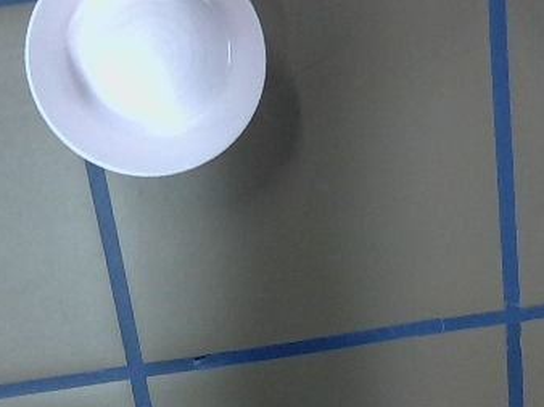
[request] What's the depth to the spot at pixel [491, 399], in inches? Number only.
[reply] 19.6
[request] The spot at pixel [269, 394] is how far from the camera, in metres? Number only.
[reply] 0.485
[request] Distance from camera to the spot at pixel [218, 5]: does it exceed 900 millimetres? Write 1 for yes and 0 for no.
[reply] 0
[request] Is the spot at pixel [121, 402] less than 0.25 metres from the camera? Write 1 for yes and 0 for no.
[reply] 0
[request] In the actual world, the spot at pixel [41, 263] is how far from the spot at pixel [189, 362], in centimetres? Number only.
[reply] 11.1
